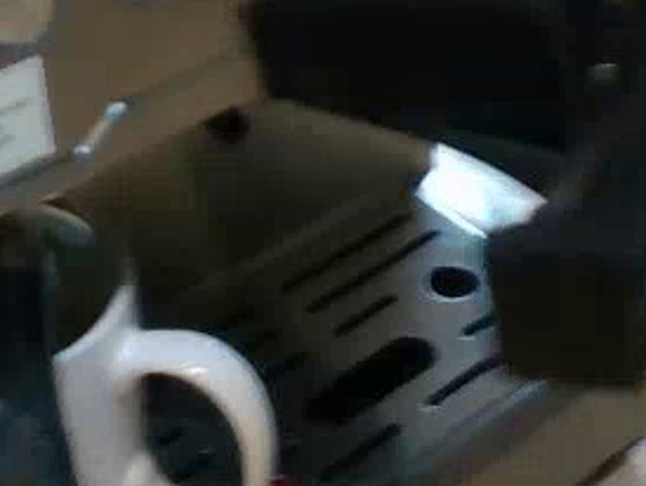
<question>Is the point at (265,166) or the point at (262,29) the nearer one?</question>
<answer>The point at (262,29)</answer>
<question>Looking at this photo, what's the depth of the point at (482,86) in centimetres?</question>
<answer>About 21.9 centimetres</answer>
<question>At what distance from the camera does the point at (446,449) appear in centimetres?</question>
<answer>About 47.5 centimetres</answer>
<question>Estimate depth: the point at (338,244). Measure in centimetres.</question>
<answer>About 55.1 centimetres</answer>
